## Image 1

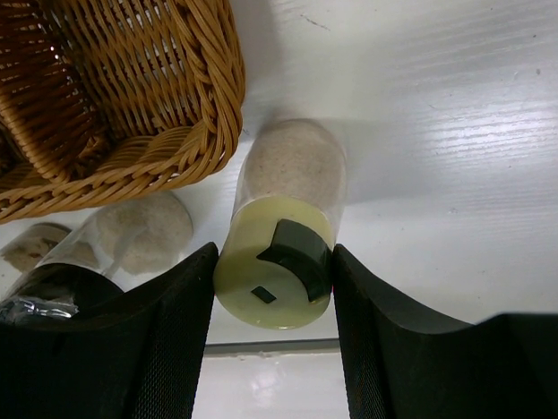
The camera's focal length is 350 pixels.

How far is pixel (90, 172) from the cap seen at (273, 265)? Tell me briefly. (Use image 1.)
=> That's roughly 122 mm.
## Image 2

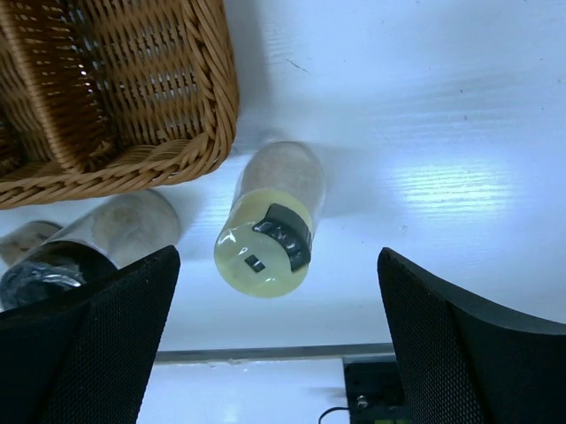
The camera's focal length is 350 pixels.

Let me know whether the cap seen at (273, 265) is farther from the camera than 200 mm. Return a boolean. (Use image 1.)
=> False
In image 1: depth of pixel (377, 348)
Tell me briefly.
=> That's 74 mm.
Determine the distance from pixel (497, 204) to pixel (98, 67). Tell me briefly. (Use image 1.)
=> They're about 250 mm apart.
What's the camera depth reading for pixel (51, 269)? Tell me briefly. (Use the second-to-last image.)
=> Approximately 172 mm.
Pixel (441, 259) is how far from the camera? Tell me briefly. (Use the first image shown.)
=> 244 mm from the camera.
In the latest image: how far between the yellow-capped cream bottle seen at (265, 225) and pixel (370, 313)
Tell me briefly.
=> About 187 mm.
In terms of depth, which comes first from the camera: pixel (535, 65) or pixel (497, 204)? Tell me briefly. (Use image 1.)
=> Pixel (535, 65) sits closer.
